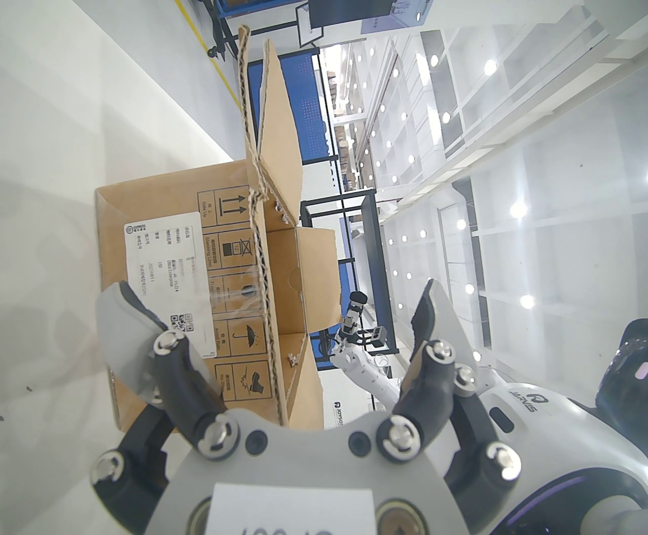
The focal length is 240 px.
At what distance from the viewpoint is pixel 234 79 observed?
2.895 m

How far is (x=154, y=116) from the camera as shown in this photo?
323 mm

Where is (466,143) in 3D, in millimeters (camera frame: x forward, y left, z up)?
(4397, -2933, 2406)

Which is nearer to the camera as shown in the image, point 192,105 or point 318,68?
point 192,105

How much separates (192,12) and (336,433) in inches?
124.54

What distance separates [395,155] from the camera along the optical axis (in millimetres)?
6206

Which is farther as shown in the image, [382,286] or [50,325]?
[382,286]

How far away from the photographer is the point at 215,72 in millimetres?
2330

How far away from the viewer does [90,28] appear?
0.716 ft

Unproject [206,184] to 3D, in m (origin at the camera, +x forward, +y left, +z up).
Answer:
(0.205, 0.088, 0.075)

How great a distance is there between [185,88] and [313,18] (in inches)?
62.99

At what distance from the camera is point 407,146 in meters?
5.708

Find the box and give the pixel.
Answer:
(152, 244)

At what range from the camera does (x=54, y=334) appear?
163 millimetres

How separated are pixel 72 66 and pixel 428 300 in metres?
0.354

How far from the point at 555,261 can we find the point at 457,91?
3.393 m

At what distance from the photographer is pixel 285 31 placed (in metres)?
2.720

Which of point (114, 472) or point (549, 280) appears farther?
point (549, 280)
